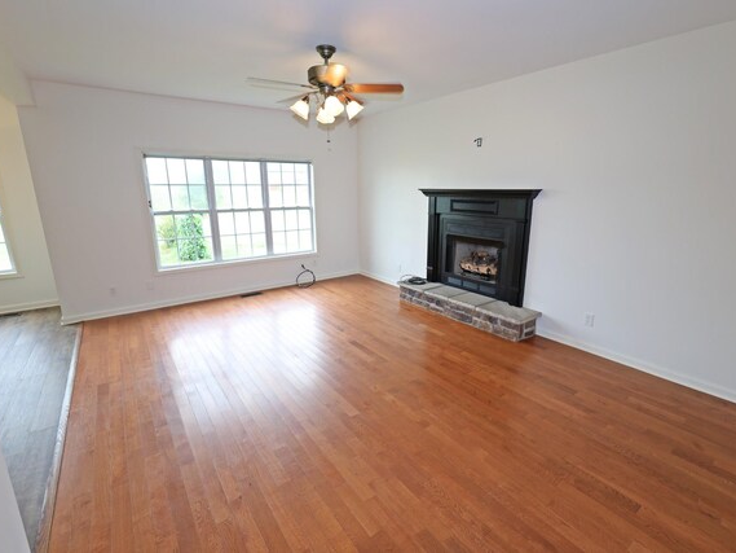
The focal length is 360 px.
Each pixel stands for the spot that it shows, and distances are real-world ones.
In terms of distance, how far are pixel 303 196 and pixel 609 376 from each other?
187 inches

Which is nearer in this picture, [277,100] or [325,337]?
[325,337]

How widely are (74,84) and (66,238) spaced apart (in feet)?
5.51

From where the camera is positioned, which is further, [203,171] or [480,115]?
[203,171]

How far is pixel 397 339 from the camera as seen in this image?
3.79m

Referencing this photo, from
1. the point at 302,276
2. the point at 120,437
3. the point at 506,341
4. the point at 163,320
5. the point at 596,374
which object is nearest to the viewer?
the point at 120,437

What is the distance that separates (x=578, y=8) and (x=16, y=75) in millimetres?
4567

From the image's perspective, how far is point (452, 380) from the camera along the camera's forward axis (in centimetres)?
300

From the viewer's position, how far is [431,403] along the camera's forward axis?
2.68m

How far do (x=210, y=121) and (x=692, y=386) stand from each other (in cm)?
585

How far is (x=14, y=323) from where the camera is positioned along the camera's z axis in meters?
4.49

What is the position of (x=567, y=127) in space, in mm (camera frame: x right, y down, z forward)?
(1890, -1407, 3389)

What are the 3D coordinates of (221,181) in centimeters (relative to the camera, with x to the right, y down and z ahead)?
(-204, -133, 517)

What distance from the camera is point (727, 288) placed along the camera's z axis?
2620 mm

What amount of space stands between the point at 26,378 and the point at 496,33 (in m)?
4.74

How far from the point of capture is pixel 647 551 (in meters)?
1.58

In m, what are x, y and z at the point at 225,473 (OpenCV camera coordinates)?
(-0.80, 1.12, 2.09)

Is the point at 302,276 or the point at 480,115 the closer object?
the point at 480,115

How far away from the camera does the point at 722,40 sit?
2460 millimetres

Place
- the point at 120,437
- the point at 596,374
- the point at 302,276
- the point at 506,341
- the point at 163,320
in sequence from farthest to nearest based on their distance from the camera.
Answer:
1. the point at 302,276
2. the point at 163,320
3. the point at 506,341
4. the point at 596,374
5. the point at 120,437

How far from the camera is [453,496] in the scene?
1891 mm

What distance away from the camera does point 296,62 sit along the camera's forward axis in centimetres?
335

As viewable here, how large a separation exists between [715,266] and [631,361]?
1027 mm
